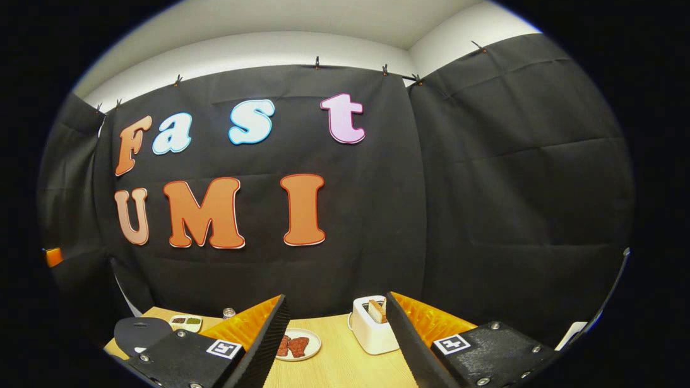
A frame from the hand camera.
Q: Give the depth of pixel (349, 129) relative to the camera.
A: approx. 83.3 cm
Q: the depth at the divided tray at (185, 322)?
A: approx. 48.1 cm
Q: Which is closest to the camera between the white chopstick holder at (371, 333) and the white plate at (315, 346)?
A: the white chopstick holder
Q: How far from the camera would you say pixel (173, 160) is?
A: approx. 61.9 cm
